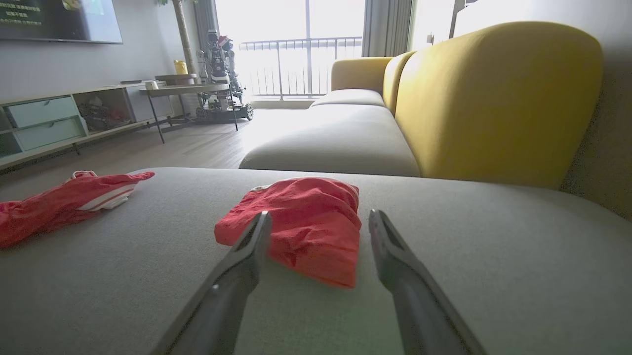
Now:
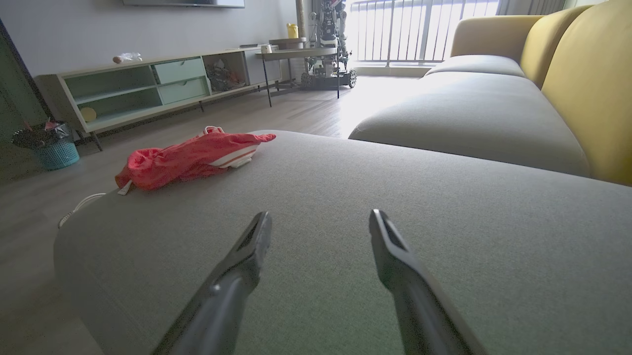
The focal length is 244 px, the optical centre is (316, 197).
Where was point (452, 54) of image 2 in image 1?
[332, 89]
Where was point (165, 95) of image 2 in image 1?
[26, 140]
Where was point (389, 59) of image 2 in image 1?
[282, 93]
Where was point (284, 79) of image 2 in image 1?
[176, 114]
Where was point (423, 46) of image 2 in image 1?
[309, 81]
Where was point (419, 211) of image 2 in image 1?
hidden
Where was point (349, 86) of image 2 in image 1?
[247, 118]
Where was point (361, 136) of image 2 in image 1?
[248, 165]
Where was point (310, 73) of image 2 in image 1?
[205, 107]
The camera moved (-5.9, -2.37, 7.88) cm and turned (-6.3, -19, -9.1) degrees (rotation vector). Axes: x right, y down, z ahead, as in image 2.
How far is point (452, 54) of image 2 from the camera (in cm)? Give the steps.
Match in image 1: (332, 89)
Lens distortion: small
With the camera's turn undone = (332, 89) rotated by (6.3, 19, 9.1) degrees = (445, 54)
Disparity in x = 445 - 452 = -7 px, too small to triangulate
Depth: about 243.7 cm
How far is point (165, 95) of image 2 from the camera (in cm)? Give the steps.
Match in image 1: (26, 140)
Lens distortion: too large to triangulate
Depth: about 194.3 cm
